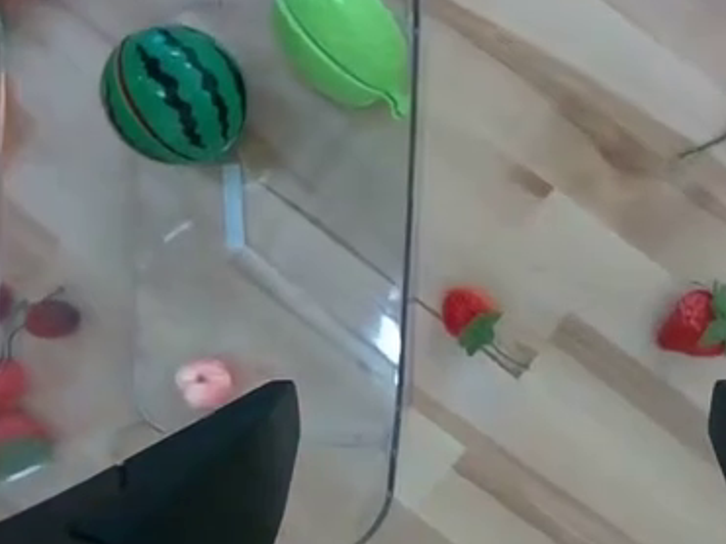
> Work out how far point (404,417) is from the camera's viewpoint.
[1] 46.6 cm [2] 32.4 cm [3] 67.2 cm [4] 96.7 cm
2
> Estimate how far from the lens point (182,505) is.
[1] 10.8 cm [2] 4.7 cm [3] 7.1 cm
3
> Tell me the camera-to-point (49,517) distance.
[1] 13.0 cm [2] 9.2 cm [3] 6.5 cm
3
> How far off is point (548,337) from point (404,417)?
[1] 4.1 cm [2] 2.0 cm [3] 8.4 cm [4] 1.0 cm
3
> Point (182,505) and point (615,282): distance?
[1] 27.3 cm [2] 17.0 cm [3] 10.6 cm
1
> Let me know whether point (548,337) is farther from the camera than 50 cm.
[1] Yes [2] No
2
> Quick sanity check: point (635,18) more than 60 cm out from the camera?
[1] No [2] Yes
1
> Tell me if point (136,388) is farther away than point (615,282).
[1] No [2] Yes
2
